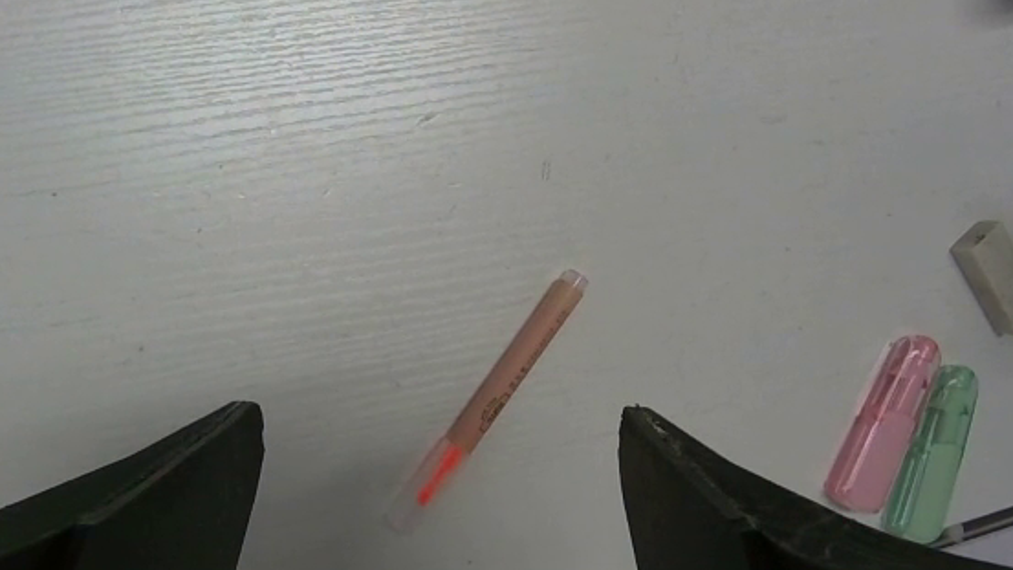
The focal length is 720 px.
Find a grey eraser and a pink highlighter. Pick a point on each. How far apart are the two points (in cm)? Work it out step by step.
Grey eraser: pixel (991, 264), depth ≈ 32.6 cm
Pink highlighter: pixel (869, 460), depth ≈ 32.4 cm
Difference across the image ≈ 10.6 cm
Depth difference = 32.6 − 32.4 = 0.2 cm
Straight-line distance = √(difference across the image² + depth difference²) = √(10.6² + 0.2²) = 10.6 cm
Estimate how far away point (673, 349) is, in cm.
30.1
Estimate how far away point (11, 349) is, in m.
0.236
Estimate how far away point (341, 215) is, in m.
0.257
